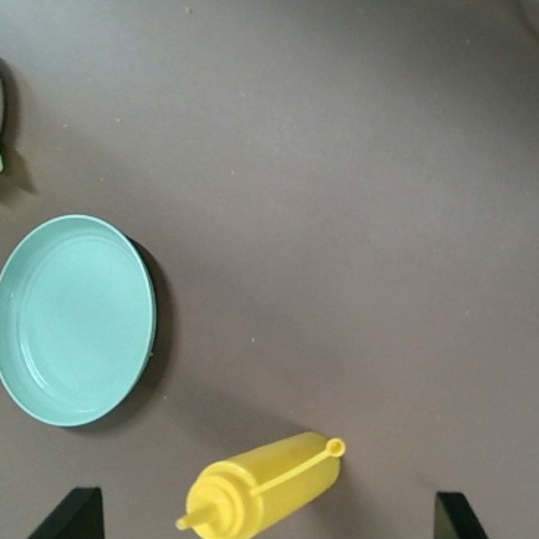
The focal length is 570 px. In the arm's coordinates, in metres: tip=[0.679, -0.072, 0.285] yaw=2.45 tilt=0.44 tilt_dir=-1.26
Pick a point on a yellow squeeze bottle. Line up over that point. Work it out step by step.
Yellow squeeze bottle: pixel (246, 492)
Where the gripper would land: (434, 415)
Gap right in the picture: about -0.085 m
Gap up in the picture: about -0.033 m
Picture right, in the arm's axes = (cos(yaw), sin(yaw)) = (cos(2.45), sin(2.45)) = (-0.770, 0.638)
Picture up, in the arm's axes = (-sin(yaw), cos(yaw)) = (-0.638, -0.770)
Move = gap right * picture right + gap up * picture up = -0.085 * (-0.770, 0.638) + (-0.033) * (-0.638, -0.770) = (0.087, -0.029) m
New position = tip + move = (0.679, -0.072) + (0.087, -0.029) = (0.766, -0.101) m
Distance to move = sqrt(0.087^2 + (-0.029)^2) = 0.092 m
Lined up before moving (within 0.02 m)? 0.092 >= 0.02, so no
